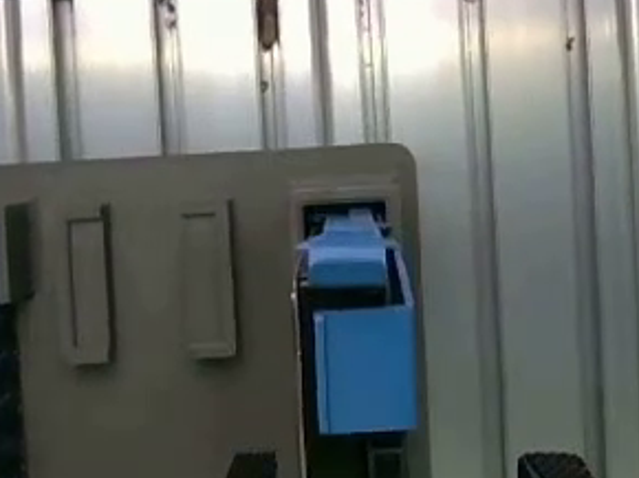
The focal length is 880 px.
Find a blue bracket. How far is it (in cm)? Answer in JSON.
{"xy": [358, 287], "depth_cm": 18.3}
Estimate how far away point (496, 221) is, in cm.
34.5
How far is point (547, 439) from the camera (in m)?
0.35
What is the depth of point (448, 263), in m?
0.34
